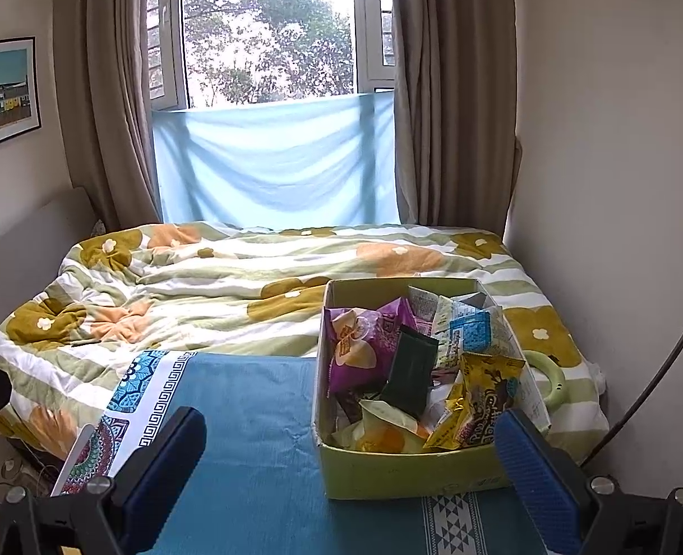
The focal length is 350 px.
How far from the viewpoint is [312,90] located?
1.44m

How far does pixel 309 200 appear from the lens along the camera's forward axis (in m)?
1.66

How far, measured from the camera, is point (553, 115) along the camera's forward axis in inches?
37.87

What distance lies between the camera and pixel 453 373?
36.6 cm

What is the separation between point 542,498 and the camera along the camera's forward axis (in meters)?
0.07

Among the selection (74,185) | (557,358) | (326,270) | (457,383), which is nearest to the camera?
(457,383)

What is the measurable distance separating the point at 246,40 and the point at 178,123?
20.43 inches

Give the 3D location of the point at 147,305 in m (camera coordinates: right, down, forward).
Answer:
(-0.680, 0.083, 1.064)

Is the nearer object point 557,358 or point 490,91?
point 557,358

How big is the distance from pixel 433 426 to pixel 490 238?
1.16 m

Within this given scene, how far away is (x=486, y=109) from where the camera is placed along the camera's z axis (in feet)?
4.16

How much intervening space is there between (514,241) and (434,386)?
1.28 meters

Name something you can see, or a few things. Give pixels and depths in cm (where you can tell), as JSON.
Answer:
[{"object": "green ring", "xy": [554, 377]}, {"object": "teal cloth", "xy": [257, 469], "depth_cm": 38.2}, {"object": "green cardboard box", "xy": [403, 472], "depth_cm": 28.6}]

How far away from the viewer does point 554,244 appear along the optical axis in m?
1.06

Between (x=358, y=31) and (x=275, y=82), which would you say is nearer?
(x=358, y=31)

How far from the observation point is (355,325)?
39.9 cm

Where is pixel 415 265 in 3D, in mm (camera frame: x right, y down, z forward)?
(242, -41, 1116)

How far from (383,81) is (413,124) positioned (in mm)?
306
